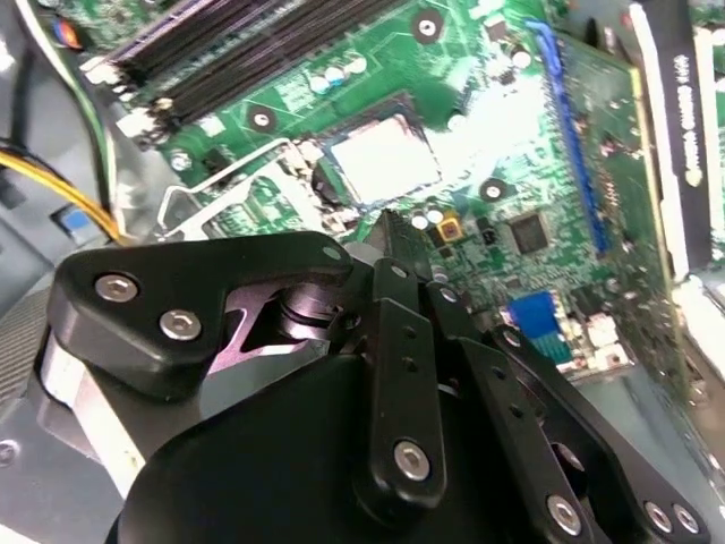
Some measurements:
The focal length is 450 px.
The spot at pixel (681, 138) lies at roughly 11.5 cm from the camera.
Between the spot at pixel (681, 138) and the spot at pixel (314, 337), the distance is 10.8 cm.
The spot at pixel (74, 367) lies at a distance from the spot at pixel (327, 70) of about 13.7 cm.
